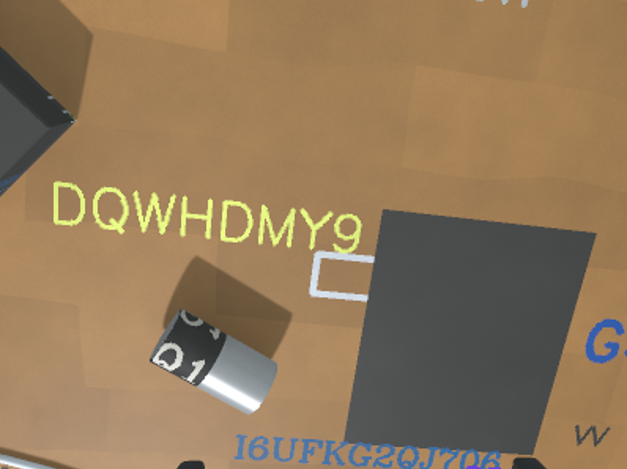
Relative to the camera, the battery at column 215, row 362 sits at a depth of 24 centimeters.
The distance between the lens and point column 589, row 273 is 26 centimeters.
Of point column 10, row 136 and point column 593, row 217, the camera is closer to point column 10, row 136.
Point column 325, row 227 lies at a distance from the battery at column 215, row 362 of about 7 centimeters.
